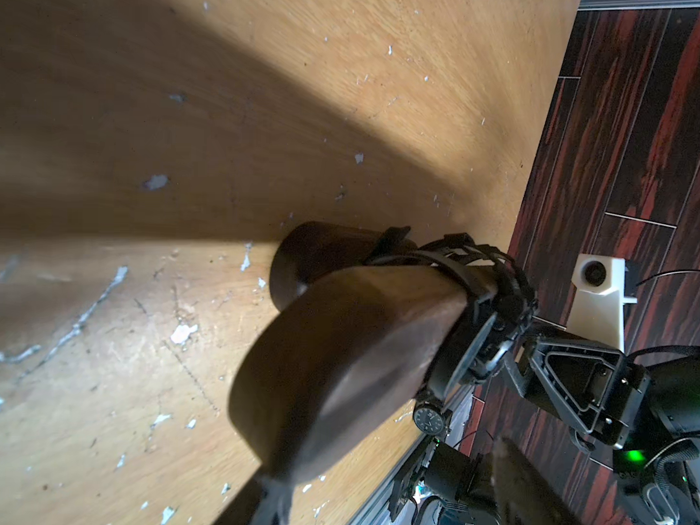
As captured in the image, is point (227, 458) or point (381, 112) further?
point (381, 112)

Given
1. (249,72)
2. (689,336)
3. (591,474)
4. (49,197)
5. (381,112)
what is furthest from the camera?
(591,474)

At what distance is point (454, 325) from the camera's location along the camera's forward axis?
0.115m

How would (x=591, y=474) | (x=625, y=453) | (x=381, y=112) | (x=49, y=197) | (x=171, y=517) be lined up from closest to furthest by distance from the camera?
(x=49, y=197)
(x=171, y=517)
(x=381, y=112)
(x=625, y=453)
(x=591, y=474)

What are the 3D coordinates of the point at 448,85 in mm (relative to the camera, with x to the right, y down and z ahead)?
(77, -127, 246)

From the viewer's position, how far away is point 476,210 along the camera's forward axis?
388 mm

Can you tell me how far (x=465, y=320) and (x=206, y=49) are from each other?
0.123 metres

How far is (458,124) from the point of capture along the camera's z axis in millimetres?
282

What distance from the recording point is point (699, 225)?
0.491 m

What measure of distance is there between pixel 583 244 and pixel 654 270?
121mm

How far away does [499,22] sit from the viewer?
0.950ft

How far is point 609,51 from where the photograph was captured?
0.562m

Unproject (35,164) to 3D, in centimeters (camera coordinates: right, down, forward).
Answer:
(-7.6, -2.2, 9.0)

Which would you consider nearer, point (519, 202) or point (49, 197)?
point (49, 197)

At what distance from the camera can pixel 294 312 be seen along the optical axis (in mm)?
76

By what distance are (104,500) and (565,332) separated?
30.9 centimetres

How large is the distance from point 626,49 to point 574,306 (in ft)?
1.885

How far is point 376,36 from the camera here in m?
0.170

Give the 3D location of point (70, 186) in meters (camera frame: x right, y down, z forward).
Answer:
(-0.073, -0.019, 0.096)

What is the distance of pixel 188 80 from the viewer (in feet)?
0.362

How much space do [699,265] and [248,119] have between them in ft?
2.420

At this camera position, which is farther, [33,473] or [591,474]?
[591,474]

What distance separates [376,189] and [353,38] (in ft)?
0.251
